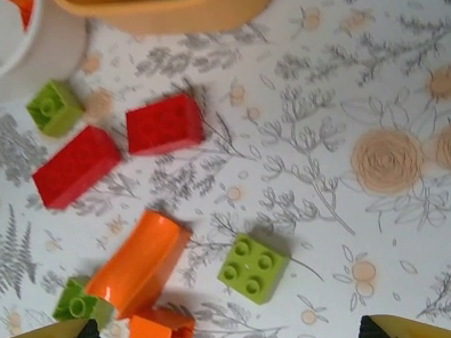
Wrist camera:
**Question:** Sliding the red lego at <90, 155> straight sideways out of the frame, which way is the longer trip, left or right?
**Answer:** right

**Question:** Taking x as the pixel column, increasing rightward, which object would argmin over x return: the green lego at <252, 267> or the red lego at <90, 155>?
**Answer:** the red lego

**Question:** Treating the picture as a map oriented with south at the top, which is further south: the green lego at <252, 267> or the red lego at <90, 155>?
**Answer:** the red lego

